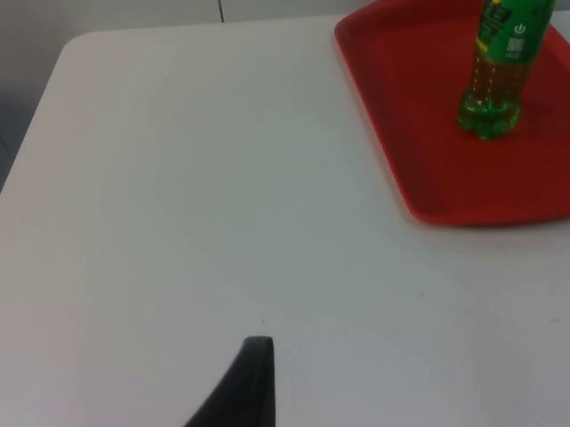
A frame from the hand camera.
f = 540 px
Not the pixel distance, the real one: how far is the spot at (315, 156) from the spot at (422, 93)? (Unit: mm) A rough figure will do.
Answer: ~153 millimeters
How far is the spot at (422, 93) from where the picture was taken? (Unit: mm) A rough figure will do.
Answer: ~614 millimeters
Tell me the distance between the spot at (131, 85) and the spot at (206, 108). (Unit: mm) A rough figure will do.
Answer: ~106 millimeters
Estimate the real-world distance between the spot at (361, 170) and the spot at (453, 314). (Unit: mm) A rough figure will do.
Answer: ~176 millimeters
